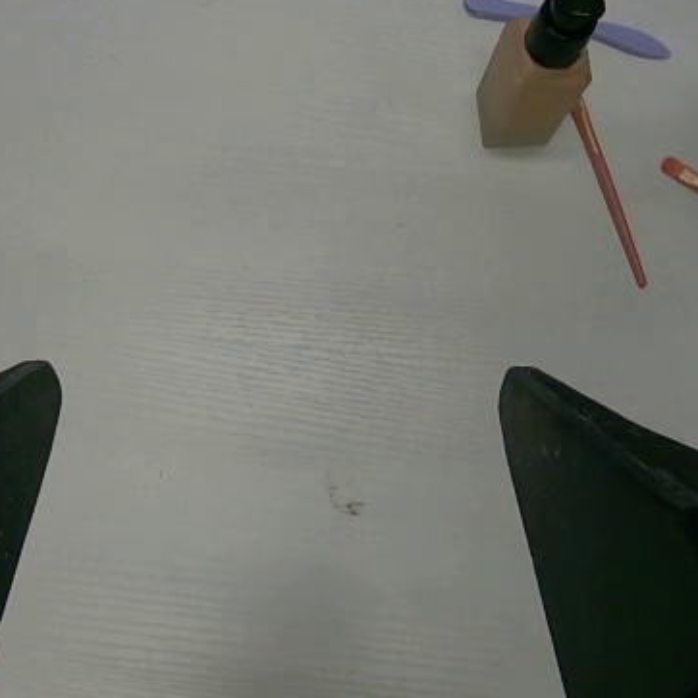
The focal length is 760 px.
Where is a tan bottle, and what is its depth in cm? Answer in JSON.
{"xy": [538, 74], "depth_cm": 29.5}
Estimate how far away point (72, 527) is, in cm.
32.1
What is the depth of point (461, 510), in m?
0.322
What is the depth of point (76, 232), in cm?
35.1
